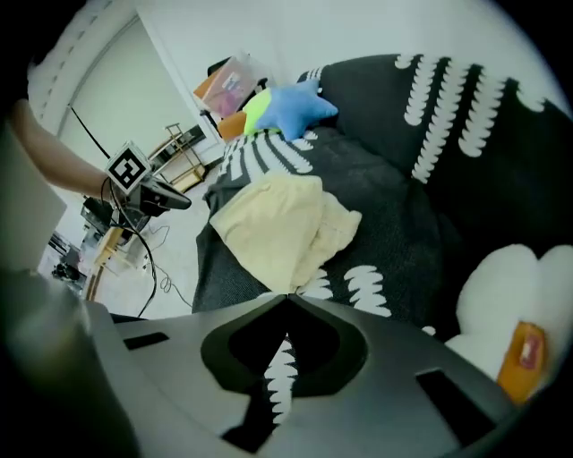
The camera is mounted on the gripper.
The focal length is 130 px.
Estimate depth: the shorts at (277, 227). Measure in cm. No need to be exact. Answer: 22
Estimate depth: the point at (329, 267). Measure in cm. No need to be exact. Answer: 18
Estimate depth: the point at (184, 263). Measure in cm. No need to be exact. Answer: 83
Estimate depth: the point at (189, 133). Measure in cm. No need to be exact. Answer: 129
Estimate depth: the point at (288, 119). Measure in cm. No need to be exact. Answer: 44
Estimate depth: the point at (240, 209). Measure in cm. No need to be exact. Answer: 27
